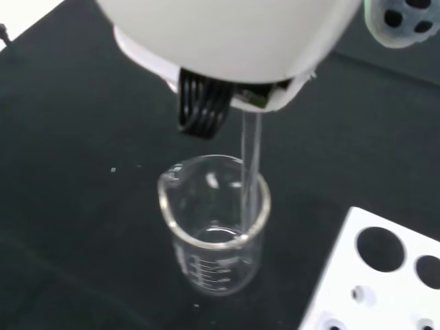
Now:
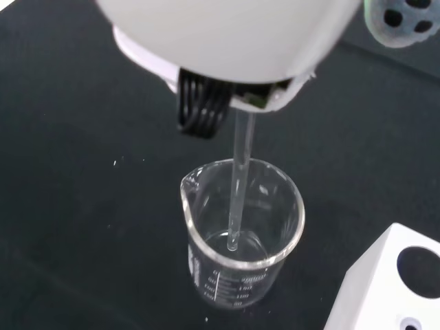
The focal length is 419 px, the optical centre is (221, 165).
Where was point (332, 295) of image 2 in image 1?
[312, 280]
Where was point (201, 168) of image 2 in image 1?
[180, 164]
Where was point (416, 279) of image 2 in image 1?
[373, 255]
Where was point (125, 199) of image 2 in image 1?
[122, 201]
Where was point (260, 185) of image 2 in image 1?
[235, 179]
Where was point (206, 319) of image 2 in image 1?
[196, 305]
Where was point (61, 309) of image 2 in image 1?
[66, 300]
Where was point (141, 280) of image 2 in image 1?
[137, 272]
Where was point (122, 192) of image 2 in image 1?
[120, 195]
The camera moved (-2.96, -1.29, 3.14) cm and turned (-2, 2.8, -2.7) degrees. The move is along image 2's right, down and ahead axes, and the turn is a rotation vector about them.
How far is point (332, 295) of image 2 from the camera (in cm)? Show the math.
Same point in image 1: (312, 280)
Lens distortion: small
Without the rotation = (312, 280) rotated by (2, -2.8, 2.7) degrees = (285, 267)
Parallax in x = 285 - 332 = -47 px
Pixels from centre = 285 - 221 = 64 px
Depth = (focal length × move right - pixels from centre × move ahead) / parallax = (419 × (-2.96) - 64 × 3.14) / (-47) = (-1240.24 - 200.96) / (-47) = -1441.2 / (-47) = 30.7 cm
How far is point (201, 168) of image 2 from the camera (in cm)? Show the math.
Same point in image 1: (180, 164)
Lens distortion: small
Without the rotation = (180, 164) rotated by (2, -2.8, 2.7) degrees = (160, 147)
Parallax in x = 160 - 201 = -41 px
Pixels from centre = 160 - 221 = -61 px
Depth = (focal length × move right - pixels from centre × move ahead) / parallax = (419 × (-2.96) - (-61) × 3.14) / (-41) = (-1240.24 - (-191.54)) / (-41) = -1048.7 / (-41) = 25.6 cm
